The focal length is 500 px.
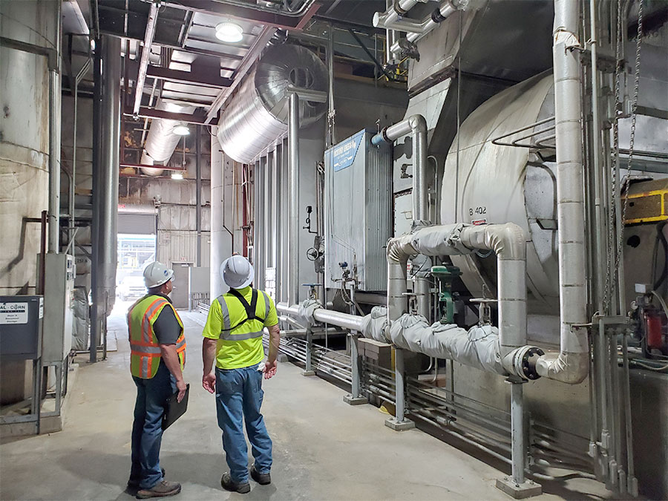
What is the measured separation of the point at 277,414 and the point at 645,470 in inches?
127

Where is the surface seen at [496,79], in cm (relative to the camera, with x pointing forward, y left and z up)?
(551, -178, 186)

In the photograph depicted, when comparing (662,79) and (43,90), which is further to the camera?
(43,90)

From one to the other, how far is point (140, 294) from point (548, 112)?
65.0ft

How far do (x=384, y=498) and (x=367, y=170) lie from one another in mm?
3953

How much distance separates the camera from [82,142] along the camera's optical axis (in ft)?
29.3

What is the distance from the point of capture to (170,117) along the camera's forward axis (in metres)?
10.4

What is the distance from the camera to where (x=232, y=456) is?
341 centimetres

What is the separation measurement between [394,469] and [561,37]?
126 inches

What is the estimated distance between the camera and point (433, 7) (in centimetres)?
588

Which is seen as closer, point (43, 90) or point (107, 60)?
point (43, 90)

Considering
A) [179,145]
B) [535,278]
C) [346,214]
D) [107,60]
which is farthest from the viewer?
[179,145]

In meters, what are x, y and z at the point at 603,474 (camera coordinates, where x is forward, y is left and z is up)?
(3.17, -1.69, -1.41)

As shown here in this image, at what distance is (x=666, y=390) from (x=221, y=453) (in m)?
3.27

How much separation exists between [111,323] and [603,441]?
1247 centimetres

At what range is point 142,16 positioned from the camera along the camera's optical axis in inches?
282

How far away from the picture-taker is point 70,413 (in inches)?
210

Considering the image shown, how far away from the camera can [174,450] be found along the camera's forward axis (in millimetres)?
4184

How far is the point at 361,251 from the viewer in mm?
6383

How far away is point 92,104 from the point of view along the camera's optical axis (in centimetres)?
907

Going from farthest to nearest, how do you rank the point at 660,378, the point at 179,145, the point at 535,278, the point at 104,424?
the point at 179,145 > the point at 104,424 > the point at 535,278 > the point at 660,378

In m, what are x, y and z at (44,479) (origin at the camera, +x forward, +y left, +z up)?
(3.65, 2.09, -1.66)
